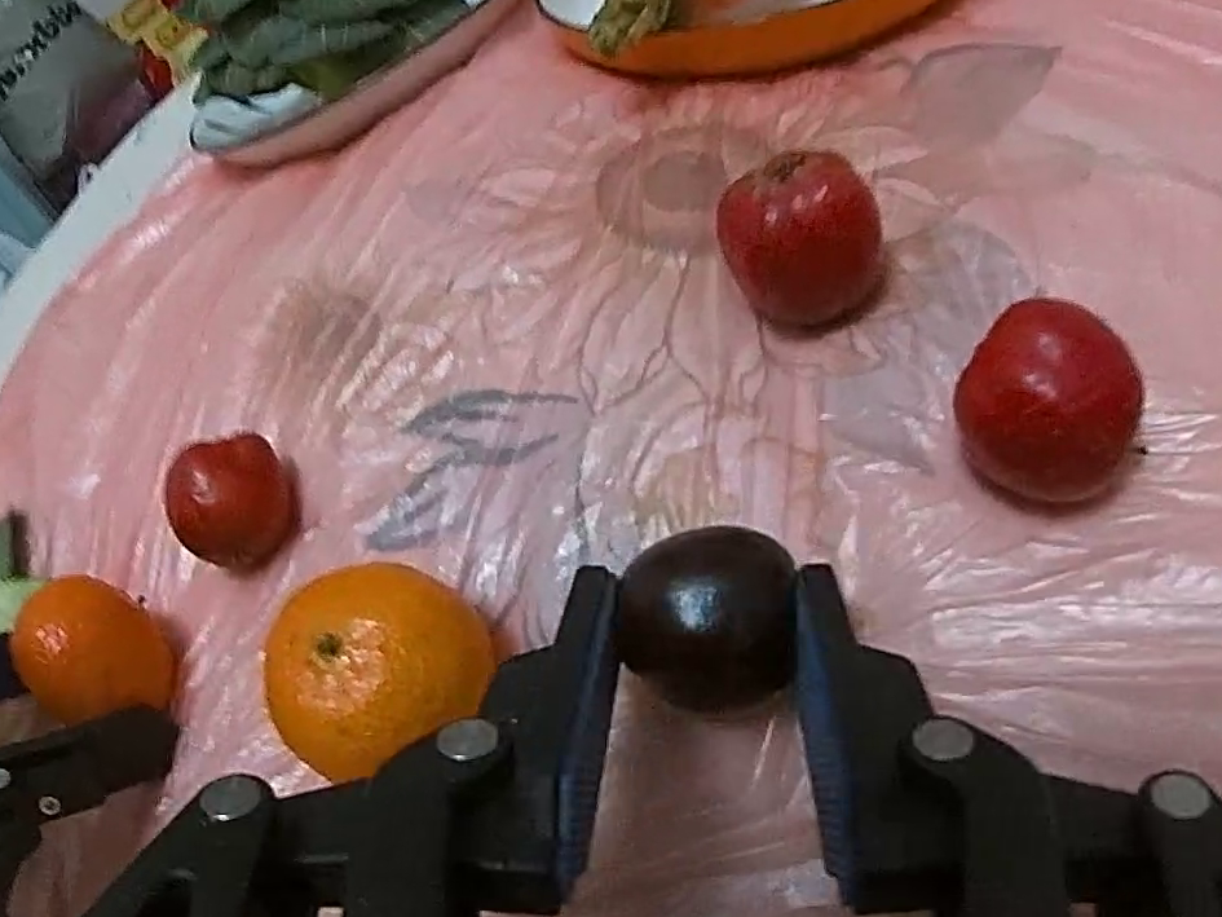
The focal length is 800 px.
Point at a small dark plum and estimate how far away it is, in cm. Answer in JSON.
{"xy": [709, 636], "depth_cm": 10.7}
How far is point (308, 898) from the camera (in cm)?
6.3
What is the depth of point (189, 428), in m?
0.20
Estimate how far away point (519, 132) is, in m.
0.24
